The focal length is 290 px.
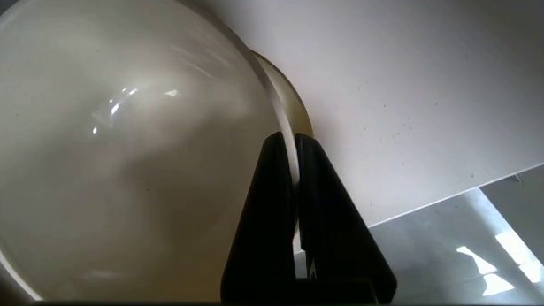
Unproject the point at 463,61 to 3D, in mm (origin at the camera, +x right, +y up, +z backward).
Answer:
(119, 57, -178)

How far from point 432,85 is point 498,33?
49 millimetres

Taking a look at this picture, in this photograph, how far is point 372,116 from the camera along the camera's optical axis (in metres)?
0.186

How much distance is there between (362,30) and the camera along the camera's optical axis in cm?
18.3

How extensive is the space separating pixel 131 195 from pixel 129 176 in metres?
0.012

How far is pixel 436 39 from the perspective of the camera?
17.9cm

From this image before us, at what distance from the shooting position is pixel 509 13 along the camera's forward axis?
0.175 meters

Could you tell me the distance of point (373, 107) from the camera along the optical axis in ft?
0.610

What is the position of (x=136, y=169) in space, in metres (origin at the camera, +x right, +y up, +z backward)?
(-0.087, -0.010, -0.184)

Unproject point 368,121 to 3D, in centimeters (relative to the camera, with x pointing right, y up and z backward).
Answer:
(6.2, 2.0, -18.6)

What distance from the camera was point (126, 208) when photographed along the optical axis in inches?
7.14

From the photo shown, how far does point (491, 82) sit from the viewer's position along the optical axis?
17.9 cm

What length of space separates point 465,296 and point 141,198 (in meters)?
0.620

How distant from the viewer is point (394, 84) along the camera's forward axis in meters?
0.184

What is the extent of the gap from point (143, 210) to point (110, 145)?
0.047 m

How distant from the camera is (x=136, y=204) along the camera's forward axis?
18.3 cm

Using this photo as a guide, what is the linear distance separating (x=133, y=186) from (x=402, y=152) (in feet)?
0.572

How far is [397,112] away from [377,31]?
53 mm
